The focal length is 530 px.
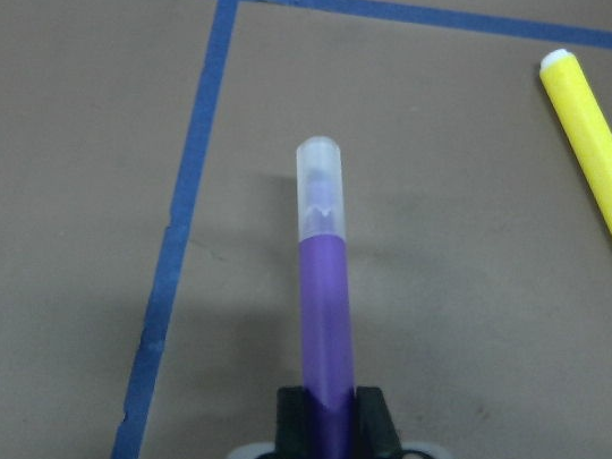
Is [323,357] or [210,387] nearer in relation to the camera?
[323,357]

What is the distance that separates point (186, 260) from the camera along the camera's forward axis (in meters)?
0.231

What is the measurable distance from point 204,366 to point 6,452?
8.5 cm

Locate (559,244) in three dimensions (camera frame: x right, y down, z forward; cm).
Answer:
(11.5, 0.7, 24.3)

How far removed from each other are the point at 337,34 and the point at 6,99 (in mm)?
165

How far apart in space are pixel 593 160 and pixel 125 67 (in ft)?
0.728

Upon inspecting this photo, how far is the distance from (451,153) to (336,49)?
7.8 centimetres

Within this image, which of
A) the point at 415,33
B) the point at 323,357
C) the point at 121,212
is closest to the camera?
the point at 323,357

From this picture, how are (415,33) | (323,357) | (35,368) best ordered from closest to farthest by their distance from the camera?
(323,357) < (35,368) < (415,33)

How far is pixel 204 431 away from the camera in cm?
21.2

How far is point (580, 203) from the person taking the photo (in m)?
0.250

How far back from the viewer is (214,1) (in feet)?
0.886

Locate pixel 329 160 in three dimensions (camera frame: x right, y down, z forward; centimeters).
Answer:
(0.8, -2.4, 18.4)

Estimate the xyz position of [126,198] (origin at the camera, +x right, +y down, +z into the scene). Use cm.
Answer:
(-8.2, -1.4, 23.7)

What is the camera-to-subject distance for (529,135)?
259mm

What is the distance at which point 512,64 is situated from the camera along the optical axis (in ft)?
0.889

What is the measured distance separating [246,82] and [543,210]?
0.154 metres

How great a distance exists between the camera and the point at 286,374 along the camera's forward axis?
22.1 cm

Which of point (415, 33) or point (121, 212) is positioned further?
point (415, 33)

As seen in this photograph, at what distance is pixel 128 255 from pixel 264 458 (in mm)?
139

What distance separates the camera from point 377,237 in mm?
239

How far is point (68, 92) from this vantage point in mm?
251
